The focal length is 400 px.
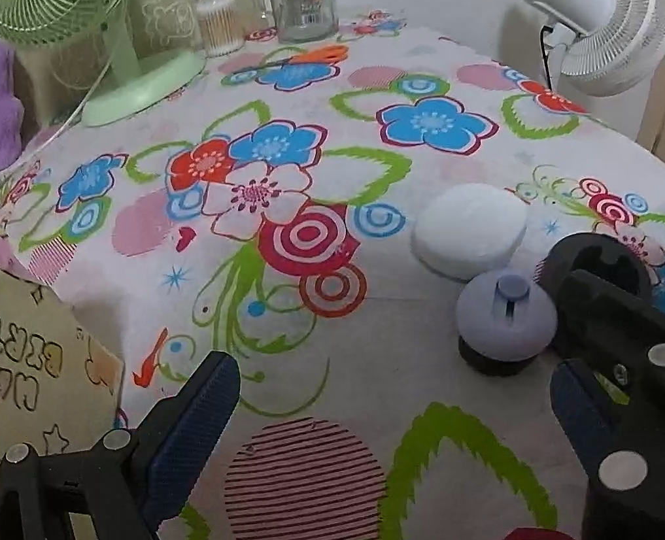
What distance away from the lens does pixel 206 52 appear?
18.52 inches

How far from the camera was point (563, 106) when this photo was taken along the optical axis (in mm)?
258

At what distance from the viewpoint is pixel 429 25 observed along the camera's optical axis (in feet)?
1.970

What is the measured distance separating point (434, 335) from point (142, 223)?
0.193 m

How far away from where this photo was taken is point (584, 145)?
0.222 meters

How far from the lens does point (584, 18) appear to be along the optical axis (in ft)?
1.527

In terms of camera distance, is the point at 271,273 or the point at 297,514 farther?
the point at 271,273

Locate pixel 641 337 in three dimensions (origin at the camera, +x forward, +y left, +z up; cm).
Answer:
(6.6, -6.4, -1.6)

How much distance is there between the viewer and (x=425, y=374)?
146 mm

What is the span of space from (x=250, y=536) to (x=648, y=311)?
13.7cm

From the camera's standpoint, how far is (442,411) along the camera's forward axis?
0.135 meters

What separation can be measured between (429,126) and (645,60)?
485 millimetres

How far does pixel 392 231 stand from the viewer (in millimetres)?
198

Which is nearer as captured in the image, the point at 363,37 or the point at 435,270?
the point at 435,270

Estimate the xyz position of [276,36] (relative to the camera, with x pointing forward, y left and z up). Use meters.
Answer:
(0.467, 0.084, 0.307)

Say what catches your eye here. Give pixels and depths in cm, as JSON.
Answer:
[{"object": "knob", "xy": [505, 317], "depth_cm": 13.6}, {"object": "cotton swab tub", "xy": [220, 23], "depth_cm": 43.5}, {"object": "white oval case", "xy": [469, 228], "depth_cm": 16.7}, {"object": "flowered tablecloth", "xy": [323, 440], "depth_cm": 13.7}]

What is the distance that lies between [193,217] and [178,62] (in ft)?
0.993
